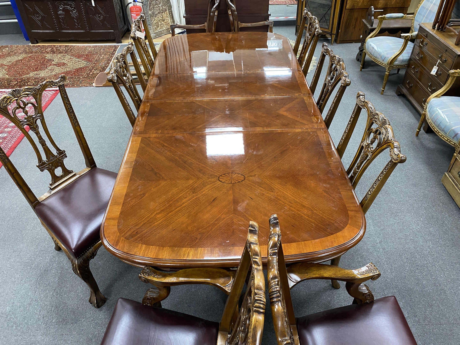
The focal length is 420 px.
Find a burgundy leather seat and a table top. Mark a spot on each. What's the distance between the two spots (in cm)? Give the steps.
Burgundy leather seat: at (79, 209), depth ≈ 236.2 cm
Table top: at (229, 159), depth ≈ 220.8 cm
Offset in the image plane ≈ 88.3 cm
Depth offset = 236.2 - 220.8 = 15.4 cm
Straight-line distance = √(offset in the image plane² + depth offset²) = √(88.3² + 15.4²) = 89.6 cm
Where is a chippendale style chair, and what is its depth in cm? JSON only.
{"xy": [369, 152], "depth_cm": 210.2}
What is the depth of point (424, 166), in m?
3.418
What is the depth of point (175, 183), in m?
2.079
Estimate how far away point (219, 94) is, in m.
2.719
